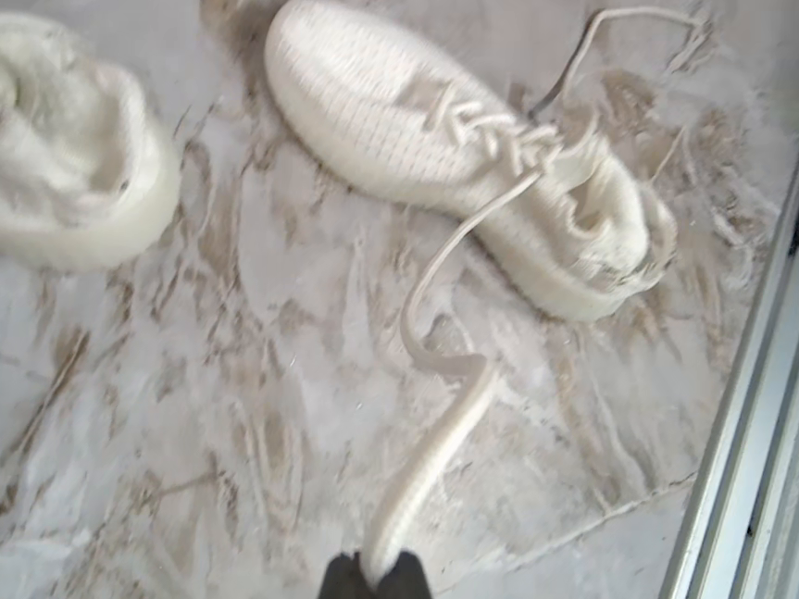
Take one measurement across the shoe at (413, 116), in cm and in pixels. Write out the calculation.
True size ≈ 22.8 cm
Edge pixels: (272, 24), (660, 278)
Apparent size = √((660 − 272)² + (278 − 24)²) = 464 px
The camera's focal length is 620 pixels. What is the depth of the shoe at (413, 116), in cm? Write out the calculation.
Depth = focal length × true size / apparent size = 620 × 22.8 / 464 = 30.5 cm
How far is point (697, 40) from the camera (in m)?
0.46
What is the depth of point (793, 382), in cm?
42.4
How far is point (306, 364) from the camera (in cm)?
30.5
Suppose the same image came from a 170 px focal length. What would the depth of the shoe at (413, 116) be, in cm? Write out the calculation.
Depth = focal length × true size / apparent size = 170 × 22.8 / 464 = 8.4 cm
